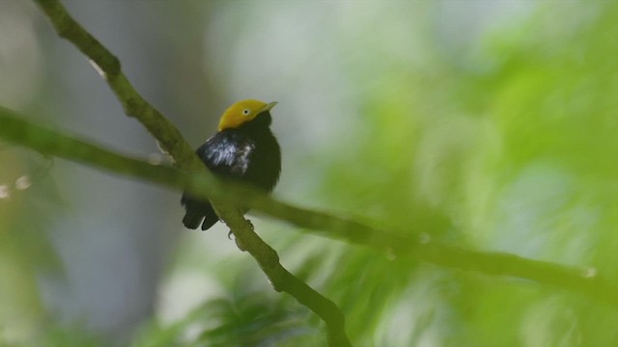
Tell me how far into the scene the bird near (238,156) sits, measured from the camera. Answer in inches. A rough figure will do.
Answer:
28 in
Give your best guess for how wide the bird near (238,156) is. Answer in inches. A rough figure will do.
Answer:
2 in
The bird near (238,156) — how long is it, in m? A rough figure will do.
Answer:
0.08 m
